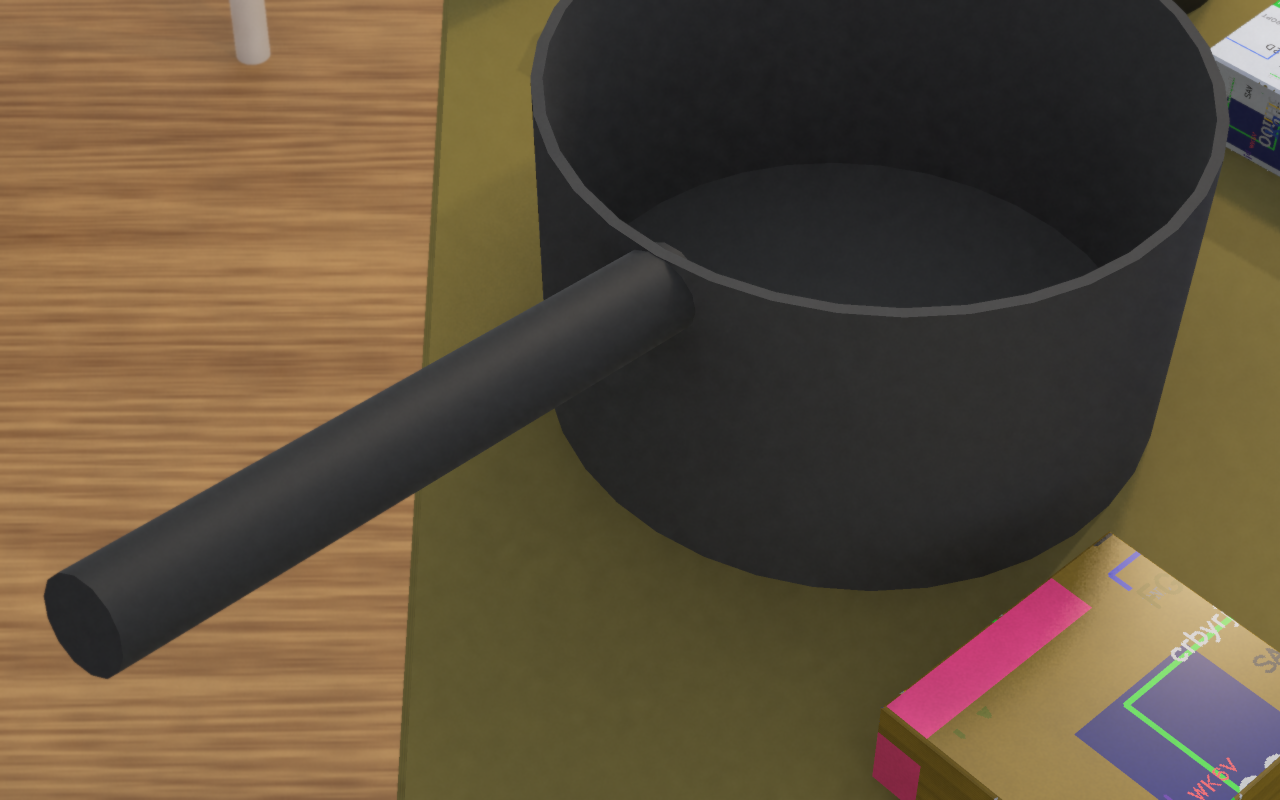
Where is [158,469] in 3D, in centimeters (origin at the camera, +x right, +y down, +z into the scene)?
(-33.6, 4.8, 172.8)

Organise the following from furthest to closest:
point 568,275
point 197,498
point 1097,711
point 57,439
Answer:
point 57,439 → point 568,275 → point 1097,711 → point 197,498

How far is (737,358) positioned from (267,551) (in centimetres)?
13.8

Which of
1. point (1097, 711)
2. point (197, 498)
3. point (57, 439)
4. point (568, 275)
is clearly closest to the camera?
point (197, 498)

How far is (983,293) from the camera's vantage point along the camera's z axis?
687 mm

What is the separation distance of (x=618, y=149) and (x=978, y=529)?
0.16 meters

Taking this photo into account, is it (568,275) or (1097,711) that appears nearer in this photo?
(1097,711)

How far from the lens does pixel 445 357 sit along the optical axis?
52.1 centimetres

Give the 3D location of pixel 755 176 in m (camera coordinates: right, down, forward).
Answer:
(0.034, -0.065, 0.722)

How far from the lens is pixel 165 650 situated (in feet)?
5.29

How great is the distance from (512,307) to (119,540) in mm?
239

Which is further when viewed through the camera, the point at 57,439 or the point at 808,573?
the point at 57,439

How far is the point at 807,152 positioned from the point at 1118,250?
9.7cm

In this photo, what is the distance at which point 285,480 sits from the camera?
0.48 meters

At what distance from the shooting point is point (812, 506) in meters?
0.59

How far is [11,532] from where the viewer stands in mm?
1685

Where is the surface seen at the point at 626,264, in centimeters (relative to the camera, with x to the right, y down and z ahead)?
(-0.3, -3.0, 55.6)

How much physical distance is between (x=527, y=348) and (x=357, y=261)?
137.6 centimetres

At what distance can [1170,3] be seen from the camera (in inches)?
24.81

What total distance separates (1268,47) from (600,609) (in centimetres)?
27.6

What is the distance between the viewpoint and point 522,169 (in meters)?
0.73

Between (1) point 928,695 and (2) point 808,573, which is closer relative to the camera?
(1) point 928,695

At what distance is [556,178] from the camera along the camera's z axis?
0.58 m
